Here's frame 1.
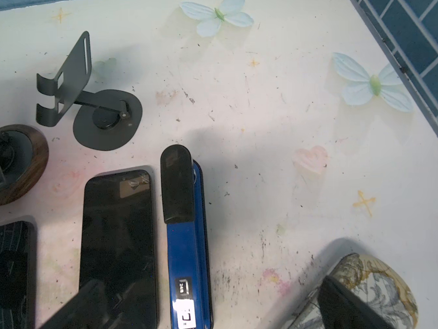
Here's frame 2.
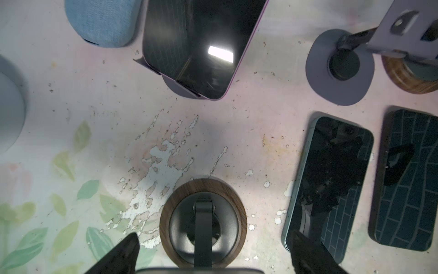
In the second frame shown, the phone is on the right.
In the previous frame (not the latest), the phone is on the left.
